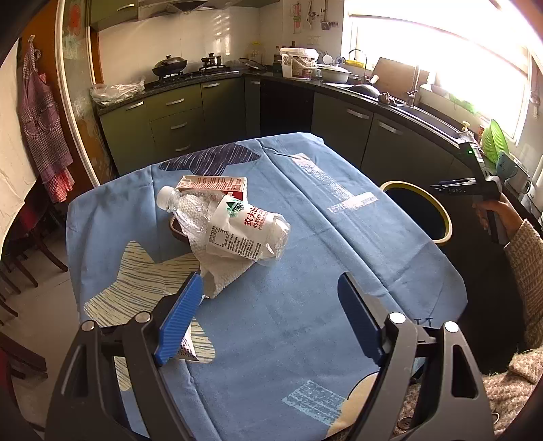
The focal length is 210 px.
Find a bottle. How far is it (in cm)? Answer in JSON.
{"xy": [232, 225], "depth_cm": 23.5}
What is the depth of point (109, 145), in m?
1.23
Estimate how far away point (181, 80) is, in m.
1.30
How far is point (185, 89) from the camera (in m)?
1.32
